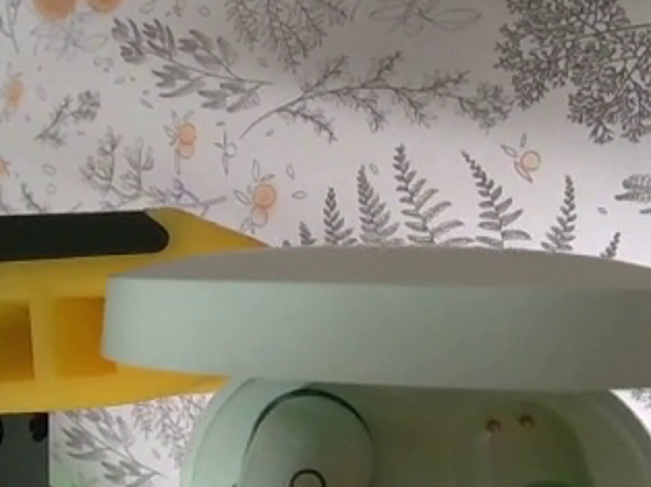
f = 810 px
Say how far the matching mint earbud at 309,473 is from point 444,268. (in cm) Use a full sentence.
The distance of the matching mint earbud at 309,473 from point 444,268 is about 3.5 cm.
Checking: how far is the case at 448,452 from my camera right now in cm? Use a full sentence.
The range from the camera to the case at 448,452 is 9.5 cm.
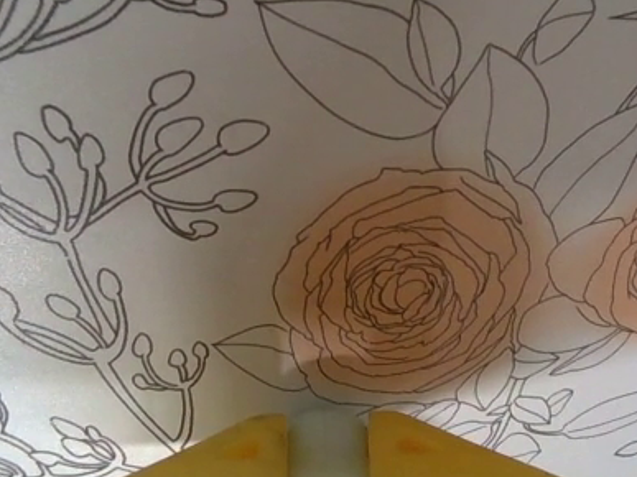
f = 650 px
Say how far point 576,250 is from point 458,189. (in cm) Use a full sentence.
The distance of point 576,250 from point 458,189 is about 2.2 cm.
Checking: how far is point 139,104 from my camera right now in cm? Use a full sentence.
The range from the camera to point 139,104 is 7.1 cm.
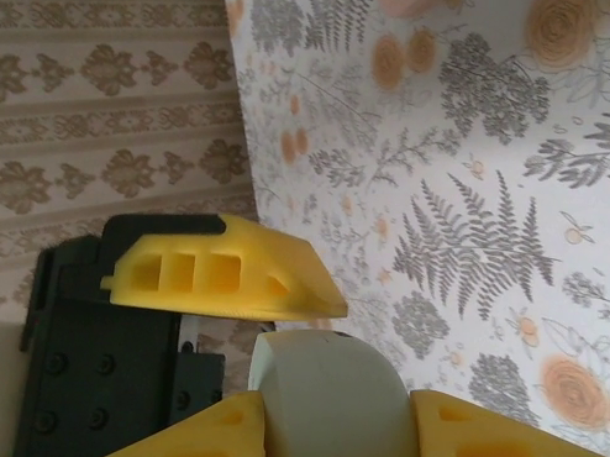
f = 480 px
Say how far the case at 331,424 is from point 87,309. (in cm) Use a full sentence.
The distance of the case at 331,424 from point 87,309 is about 10.3 cm.
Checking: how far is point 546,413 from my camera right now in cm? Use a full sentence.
The range from the camera to point 546,413 is 27.6 cm.
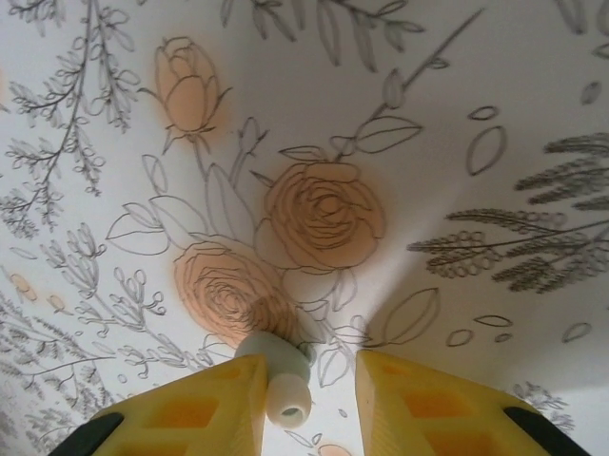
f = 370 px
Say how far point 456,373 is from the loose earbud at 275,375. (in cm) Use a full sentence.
The distance of point 456,373 from the loose earbud at 275,375 is about 4.4 cm.
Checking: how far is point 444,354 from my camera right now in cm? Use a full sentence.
The range from the camera to point 444,354 is 8.5 cm.
